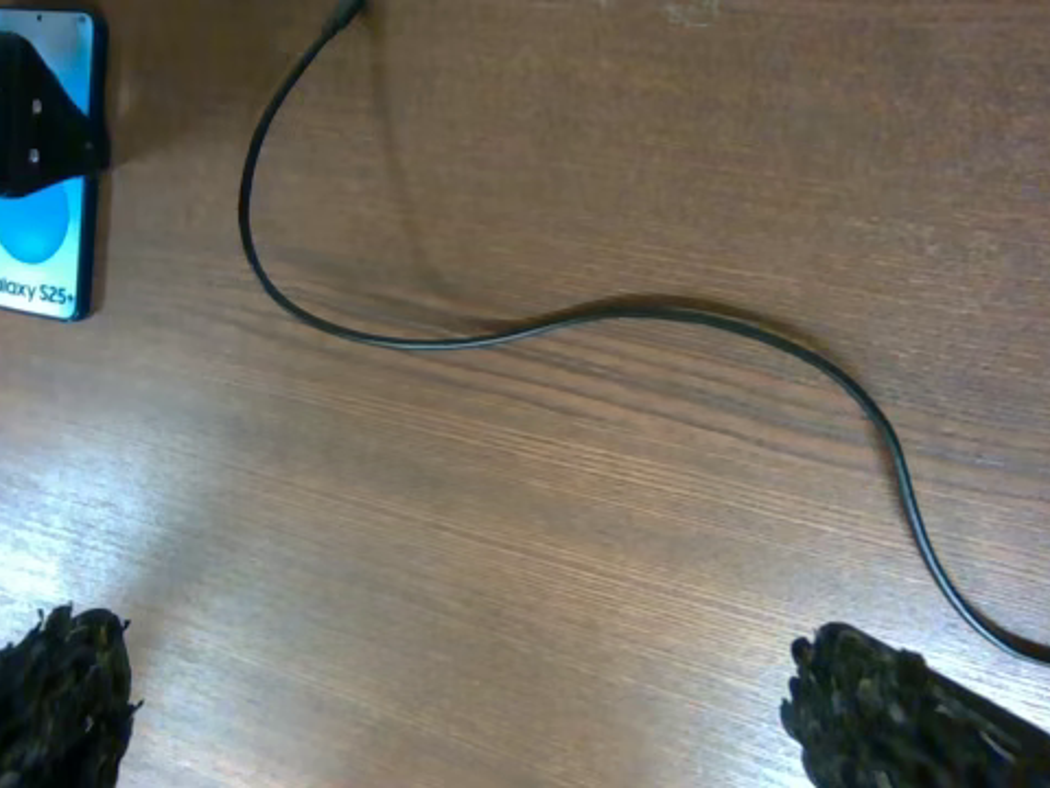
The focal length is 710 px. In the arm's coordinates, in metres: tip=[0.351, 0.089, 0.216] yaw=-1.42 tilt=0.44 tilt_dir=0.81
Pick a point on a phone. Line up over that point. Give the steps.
Phone: at (38, 226)
Going straight down, the gripper lands at: (617, 431)
Gap right in the picture ≈ -0.306 m
Gap up in the picture ≈ 0.097 m
Picture right, in the arm's axes = (cos(yaw), sin(yaw)) = (cos(-1.42), sin(-1.42)) = (0.150, -0.989)
Picture up, in the arm's axes = (-sin(yaw), cos(yaw)) = (0.989, 0.150)
Move = gap right · picture right + gap up · picture up = -0.306 · (0.150, -0.989) + 0.097 · (0.989, 0.150) = (0.050, 0.317) m
Goal = tip + move = (0.351, 0.089) + (0.050, 0.317) = (0.401, 0.406) m
Distance to move = √(0.050² + 0.317²) = 0.321 m
Already lined up (within 0.02 m)? 0.321 ≥ 0.02, so no
